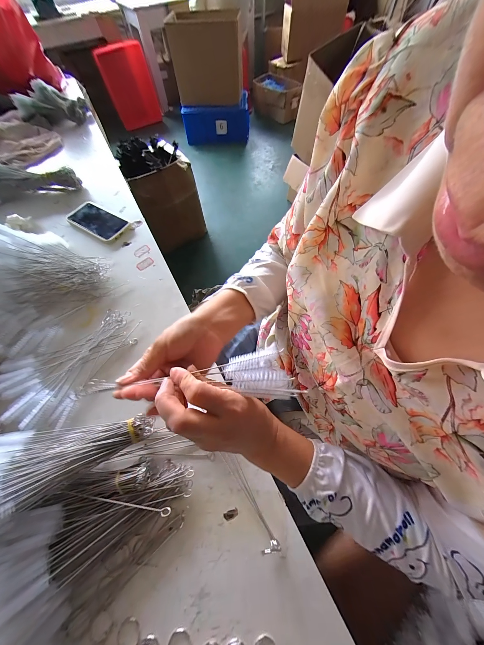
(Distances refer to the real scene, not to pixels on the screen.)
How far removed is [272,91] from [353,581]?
3.08 meters

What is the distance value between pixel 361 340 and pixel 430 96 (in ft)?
0.57

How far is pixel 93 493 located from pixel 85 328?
0.27 m

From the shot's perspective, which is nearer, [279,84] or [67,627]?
[67,627]

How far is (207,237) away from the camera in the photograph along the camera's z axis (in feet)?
5.12

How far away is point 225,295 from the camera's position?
0.28 meters

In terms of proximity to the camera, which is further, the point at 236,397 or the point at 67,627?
the point at 67,627

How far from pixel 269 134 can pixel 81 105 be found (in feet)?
6.04

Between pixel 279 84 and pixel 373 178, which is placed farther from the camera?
pixel 279 84

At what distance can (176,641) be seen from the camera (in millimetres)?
226

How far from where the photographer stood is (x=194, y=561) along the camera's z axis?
255mm

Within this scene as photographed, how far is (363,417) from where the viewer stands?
20.5 cm

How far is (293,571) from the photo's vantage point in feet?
0.81

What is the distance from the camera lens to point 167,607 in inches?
9.39

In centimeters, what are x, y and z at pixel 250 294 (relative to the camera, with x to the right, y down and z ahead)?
(1.1, -3.7, 28.7)

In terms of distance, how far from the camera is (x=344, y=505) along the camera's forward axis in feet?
0.71

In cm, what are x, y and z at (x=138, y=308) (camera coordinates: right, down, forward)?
(-20.0, -2.8, 41.9)

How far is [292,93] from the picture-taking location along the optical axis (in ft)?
6.37

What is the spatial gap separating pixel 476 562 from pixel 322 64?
152.2 cm

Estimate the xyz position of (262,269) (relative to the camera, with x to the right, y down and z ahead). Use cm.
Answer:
(3.1, -7.7, 31.6)

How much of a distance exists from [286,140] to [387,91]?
2.42 metres

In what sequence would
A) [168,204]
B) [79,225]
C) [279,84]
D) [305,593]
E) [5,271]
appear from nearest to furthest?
[305,593]
[5,271]
[79,225]
[168,204]
[279,84]

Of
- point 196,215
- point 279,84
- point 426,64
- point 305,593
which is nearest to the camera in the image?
point 426,64
